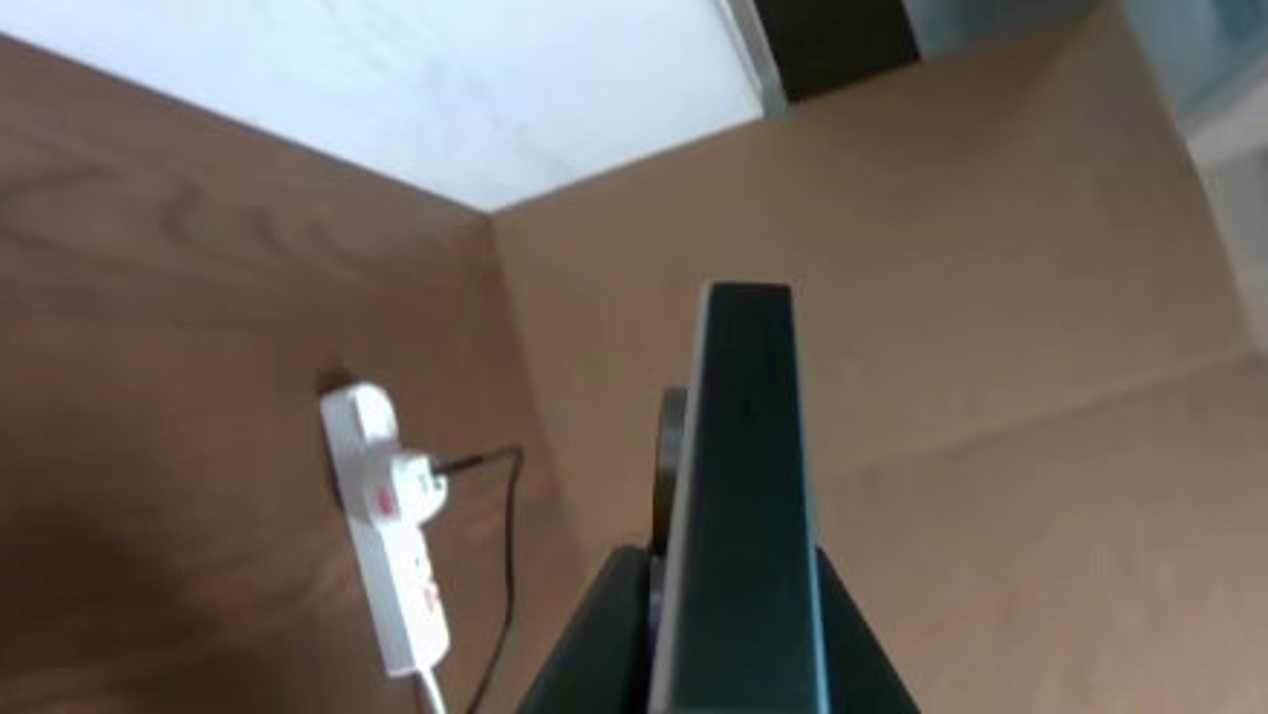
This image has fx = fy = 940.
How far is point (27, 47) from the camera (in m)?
0.513
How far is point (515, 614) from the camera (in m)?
0.871
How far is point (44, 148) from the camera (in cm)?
50.4
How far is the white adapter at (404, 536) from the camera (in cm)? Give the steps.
Real size ~ 20.5 cm
Opposite edges: (367, 384), (435, 659)
Apparent size = sqrt((435 - 367)**2 + (659 - 384)**2) = 283 px
Depth = focal length * real size / apparent size = 940 * 20.5 / 283 = 68.1 cm
